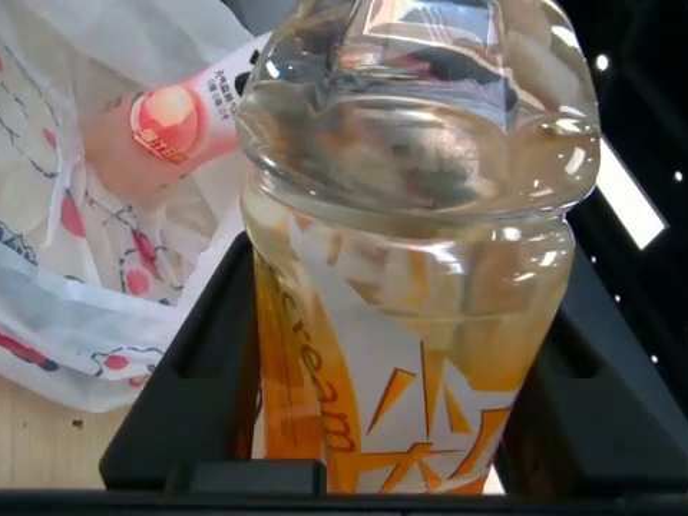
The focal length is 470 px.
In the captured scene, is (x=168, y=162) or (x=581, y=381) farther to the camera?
(x=168, y=162)

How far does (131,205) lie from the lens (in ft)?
1.11

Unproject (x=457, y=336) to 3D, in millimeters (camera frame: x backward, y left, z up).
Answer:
(-78, -19, -13)

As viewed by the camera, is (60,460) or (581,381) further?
(60,460)

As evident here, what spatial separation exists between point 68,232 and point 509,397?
0.25 metres

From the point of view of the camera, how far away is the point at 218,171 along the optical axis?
356 mm

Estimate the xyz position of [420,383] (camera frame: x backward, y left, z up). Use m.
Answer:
(-0.081, -0.013, -0.022)

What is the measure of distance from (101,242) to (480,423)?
0.877 ft

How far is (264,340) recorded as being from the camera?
0.305 ft

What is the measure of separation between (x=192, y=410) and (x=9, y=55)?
0.29m

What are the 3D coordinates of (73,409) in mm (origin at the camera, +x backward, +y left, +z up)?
(-208, 122, -68)

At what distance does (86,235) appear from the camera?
27.3cm

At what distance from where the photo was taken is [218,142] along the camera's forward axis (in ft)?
1.04

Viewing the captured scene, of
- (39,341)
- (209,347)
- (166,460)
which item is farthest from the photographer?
(39,341)

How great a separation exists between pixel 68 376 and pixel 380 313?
0.17 metres

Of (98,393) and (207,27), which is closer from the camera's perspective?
(98,393)

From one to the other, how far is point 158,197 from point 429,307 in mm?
316

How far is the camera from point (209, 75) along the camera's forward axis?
305mm

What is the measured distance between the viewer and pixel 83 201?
0.28m

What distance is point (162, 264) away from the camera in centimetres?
34.8

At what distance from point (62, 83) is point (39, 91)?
0.03 meters

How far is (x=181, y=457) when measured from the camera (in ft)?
0.21

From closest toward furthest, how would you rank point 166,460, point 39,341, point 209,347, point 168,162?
point 166,460 < point 209,347 < point 39,341 < point 168,162
